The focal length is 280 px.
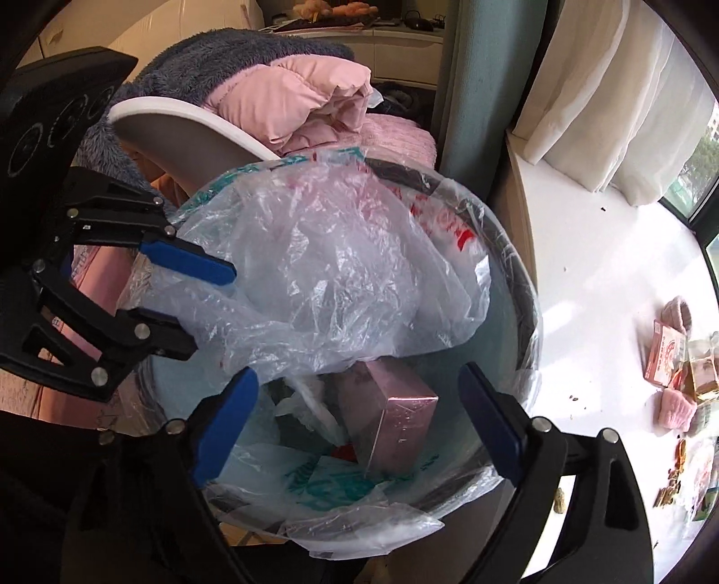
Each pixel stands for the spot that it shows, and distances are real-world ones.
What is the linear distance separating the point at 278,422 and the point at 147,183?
27.9cm

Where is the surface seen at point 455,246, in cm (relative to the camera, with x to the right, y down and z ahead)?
(5.8, -3.0, 15.2)

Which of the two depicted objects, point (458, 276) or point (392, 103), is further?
point (392, 103)

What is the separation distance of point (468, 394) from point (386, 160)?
0.165 meters

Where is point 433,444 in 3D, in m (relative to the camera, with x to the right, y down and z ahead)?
(0.053, 0.101, 0.164)

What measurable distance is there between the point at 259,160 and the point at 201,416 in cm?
27.8

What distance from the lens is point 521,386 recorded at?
0.371ft

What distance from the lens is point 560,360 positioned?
0.215 meters

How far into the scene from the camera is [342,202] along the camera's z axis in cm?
15.5

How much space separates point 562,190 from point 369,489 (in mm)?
482

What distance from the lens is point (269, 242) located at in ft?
0.470

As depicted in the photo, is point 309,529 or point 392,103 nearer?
point 309,529

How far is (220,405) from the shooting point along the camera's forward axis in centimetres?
8.0

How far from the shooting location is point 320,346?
0.142 m

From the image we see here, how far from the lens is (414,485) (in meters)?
0.115

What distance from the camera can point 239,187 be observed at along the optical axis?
15.6 cm

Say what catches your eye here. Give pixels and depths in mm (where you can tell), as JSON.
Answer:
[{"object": "white chair", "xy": [180, 135], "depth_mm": 215}, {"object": "crumpled clear plastic bag", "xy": [342, 270]}, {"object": "round trash bin", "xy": [526, 288], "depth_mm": 138}, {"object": "pink box", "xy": [396, 418], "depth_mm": 132}]
